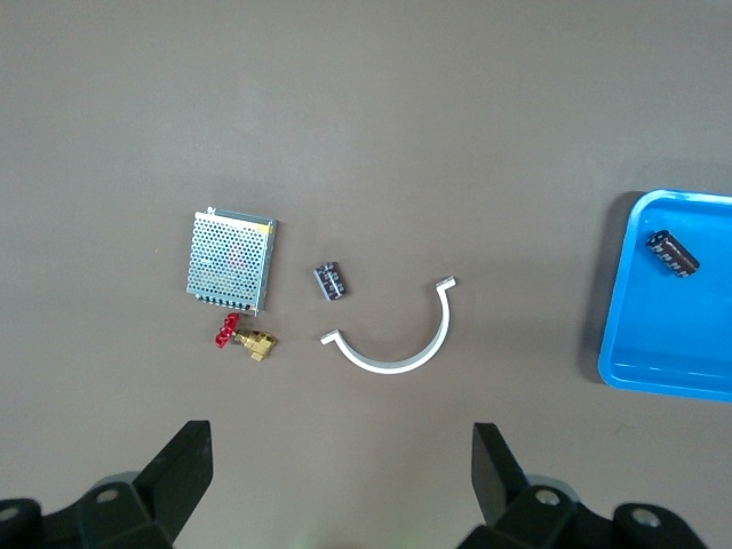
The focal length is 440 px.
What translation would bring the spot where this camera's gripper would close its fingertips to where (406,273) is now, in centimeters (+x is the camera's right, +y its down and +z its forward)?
(6.1, -7.0, 44.4)

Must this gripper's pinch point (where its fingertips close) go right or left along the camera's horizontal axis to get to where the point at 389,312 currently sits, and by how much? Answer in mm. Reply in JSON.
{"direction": "right", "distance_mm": 38}

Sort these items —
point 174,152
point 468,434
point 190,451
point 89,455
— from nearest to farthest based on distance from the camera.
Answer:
1. point 190,451
2. point 174,152
3. point 468,434
4. point 89,455

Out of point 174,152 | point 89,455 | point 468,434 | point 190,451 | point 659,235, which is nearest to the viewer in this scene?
point 190,451

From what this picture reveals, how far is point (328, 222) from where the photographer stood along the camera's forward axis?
603mm

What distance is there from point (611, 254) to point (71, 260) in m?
0.75

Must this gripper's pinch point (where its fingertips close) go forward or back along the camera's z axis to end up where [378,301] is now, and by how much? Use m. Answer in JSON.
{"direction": "forward", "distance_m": 0.454}

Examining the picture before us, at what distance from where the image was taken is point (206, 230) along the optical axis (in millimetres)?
578

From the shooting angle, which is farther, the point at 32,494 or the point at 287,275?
the point at 32,494

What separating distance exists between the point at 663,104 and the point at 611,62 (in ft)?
0.28

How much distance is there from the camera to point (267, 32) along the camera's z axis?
0.56 m

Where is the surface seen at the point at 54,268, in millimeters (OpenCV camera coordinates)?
(-457, -16, 637)

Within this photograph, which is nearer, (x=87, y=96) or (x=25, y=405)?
(x=87, y=96)

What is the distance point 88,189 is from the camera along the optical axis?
614 mm

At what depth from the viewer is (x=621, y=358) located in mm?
609

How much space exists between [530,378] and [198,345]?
1.571 feet

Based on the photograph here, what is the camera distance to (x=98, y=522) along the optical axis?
3.73 inches

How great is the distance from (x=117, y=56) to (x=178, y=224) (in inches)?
9.12

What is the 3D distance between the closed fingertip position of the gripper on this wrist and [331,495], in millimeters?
579

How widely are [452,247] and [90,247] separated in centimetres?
51.1

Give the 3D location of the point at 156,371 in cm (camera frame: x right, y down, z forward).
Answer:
(-31.8, 13.7, 65.6)

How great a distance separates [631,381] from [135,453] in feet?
2.40

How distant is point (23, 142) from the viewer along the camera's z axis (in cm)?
60.8

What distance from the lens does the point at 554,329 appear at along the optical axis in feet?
2.00

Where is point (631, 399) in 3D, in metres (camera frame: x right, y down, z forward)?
(0.371, 0.170, 0.622)

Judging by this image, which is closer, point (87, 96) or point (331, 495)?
point (87, 96)

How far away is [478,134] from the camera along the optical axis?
1.876 ft
